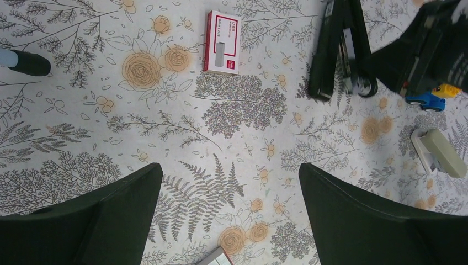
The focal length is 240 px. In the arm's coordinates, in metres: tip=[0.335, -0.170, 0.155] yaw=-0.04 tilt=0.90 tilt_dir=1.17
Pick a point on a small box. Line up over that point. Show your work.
Small box: at (223, 27)
Spot straight below the gripper: (184, 145)
Error right in the picture ≈ 0.042 m
Error up in the picture ≈ 0.136 m
Picture right, in the arm's axes = (cos(yaw), sin(yaw)) = (cos(-0.04), sin(-0.04)) = (0.999, -0.040)
Picture up, in the arm's axes = (-sin(yaw), cos(yaw)) = (0.040, 0.999)
Move = error right * picture right + error up * picture up = 0.042 * (0.999, -0.040) + 0.136 * (0.040, 0.999) = (0.047, 0.134) m
New position = tip + move = (0.335, -0.170) + (0.047, 0.134) = (0.382, -0.036) m
Distance to move = sqrt(0.047^2 + 0.134^2) = 0.142 m
Lined up to begin with (within 0.02 m)? 0.142 >= 0.02, so no
